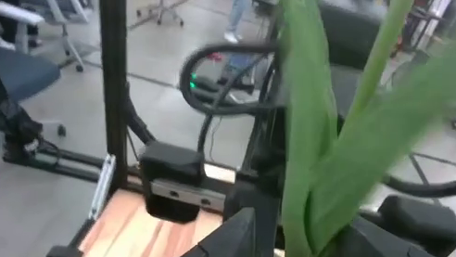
The gripper tips — how far from the leaves @ x=339, y=174, in inches? Answer in a sentence.
It measures 1.3 in.
